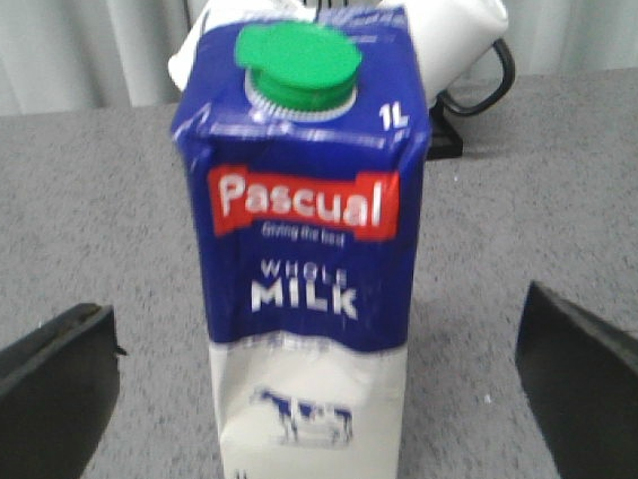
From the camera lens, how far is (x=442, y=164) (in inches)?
19.45

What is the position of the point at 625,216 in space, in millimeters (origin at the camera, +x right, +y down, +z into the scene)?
(232, -18, 426)

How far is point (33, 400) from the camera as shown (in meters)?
0.089

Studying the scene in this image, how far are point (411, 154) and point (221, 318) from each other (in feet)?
0.269

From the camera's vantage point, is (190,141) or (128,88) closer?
(190,141)

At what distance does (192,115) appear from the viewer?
152 millimetres

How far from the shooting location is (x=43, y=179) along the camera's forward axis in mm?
495

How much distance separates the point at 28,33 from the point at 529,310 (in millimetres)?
587

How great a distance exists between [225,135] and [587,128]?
1.599 ft

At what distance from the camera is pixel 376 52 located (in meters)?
0.173

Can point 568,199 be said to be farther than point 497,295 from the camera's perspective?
Yes

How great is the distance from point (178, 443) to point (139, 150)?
0.323 m

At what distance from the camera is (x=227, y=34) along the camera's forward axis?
0.584 feet

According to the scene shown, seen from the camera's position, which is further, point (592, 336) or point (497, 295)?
point (497, 295)

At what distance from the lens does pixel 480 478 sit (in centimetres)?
27.0

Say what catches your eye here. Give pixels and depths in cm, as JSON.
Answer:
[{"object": "milk carton", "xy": [306, 290], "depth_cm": 17.9}]

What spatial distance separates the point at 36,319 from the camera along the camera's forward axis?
362 millimetres

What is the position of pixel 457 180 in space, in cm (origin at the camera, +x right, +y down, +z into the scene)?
(11.8, -5.1, 47.3)
